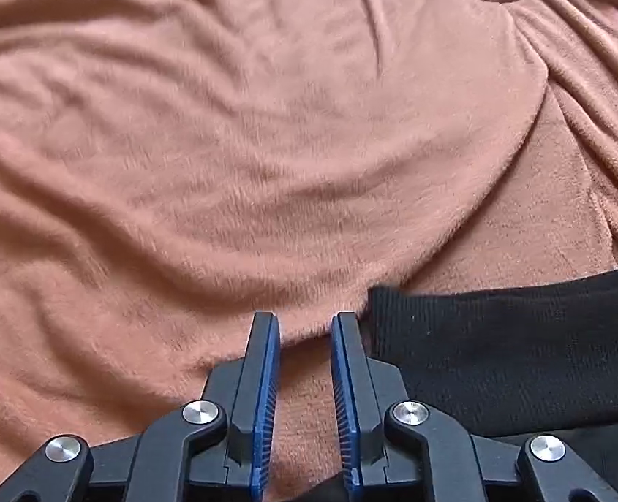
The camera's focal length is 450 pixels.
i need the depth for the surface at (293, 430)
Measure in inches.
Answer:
5.3 inches
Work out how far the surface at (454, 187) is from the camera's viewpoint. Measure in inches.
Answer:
6.5 inches
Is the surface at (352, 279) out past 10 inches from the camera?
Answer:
no
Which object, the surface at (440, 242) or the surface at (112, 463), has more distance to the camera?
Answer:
the surface at (440, 242)
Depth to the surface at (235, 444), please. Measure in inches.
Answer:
3.0 inches
